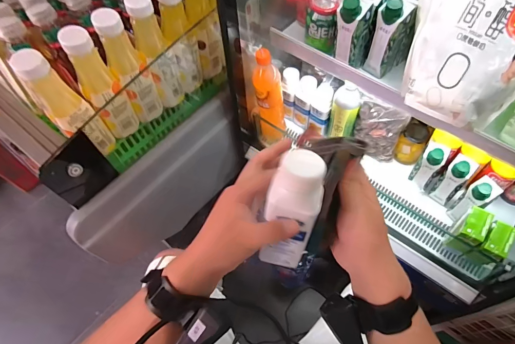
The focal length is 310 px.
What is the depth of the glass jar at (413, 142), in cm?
79.0
